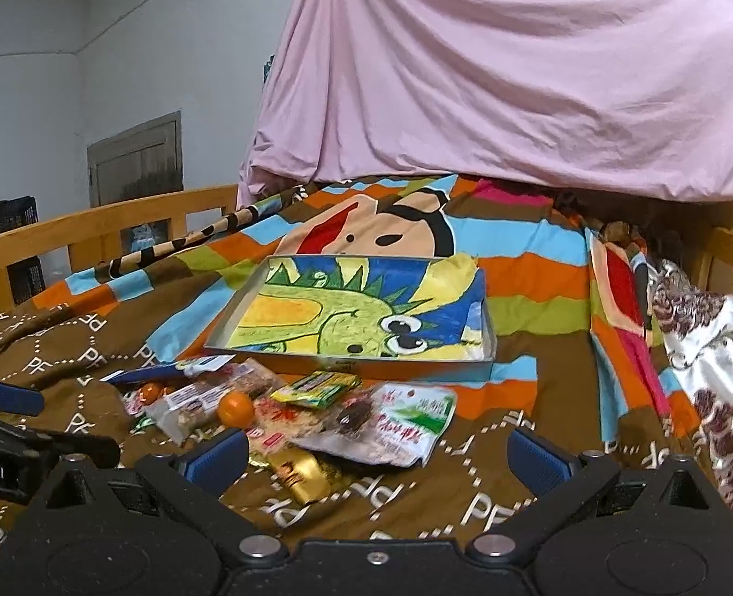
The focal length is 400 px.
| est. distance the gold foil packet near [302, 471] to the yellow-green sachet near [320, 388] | 0.123 meters |
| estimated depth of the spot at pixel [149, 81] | 1.532 meters |
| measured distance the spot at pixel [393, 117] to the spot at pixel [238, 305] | 0.635 meters |
